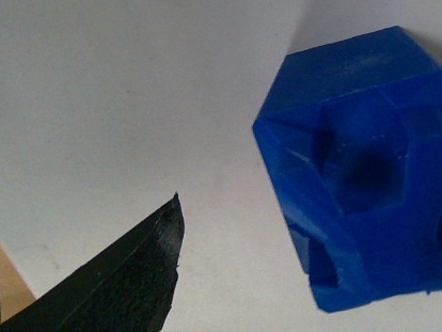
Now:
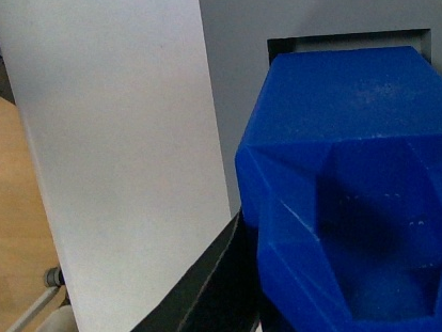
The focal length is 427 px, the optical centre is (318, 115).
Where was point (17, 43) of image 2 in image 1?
out of view
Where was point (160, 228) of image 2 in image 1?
[28, 52]
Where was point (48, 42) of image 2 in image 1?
out of view
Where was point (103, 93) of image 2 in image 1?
out of view
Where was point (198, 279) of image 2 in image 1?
on the gripper
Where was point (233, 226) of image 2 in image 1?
on the gripper
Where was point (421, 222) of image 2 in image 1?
on the gripper
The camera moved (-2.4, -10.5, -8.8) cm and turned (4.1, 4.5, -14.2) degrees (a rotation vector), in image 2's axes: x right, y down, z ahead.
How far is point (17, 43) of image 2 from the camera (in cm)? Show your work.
Match in image 1: out of view, so can't triangulate
Depth by eye: about 21.4 cm
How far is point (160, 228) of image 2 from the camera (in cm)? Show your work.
Match in image 1: (28, 52)
Lens distortion: small
With the camera's turn undone = (28, 52) rotated by (-4.1, -4.5, 14.2) degrees = (3, 4)
Shift in y = 4 - 228 = -224 px
Pixels from centre = 4 - 115 = -111 px
Depth = (focal length * move down - pixels from centre * move ahead) / shift = (427 * (-10.5) - (-111) * (-8.8)) / (-224) = (-4483.5 - 976.8) / (-224) = -5460.3 / (-224) = 24.4 cm
